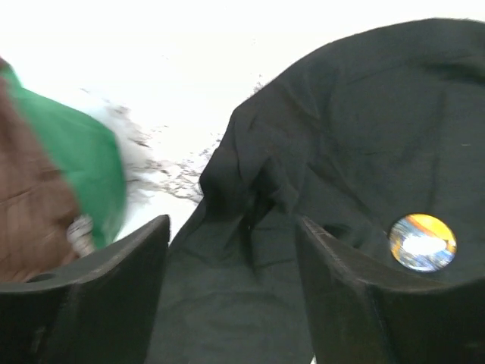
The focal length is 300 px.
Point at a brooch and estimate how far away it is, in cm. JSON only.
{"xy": [423, 242], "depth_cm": 23.5}
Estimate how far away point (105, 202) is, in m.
0.203
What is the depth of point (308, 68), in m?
0.219
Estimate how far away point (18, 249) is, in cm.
13.2
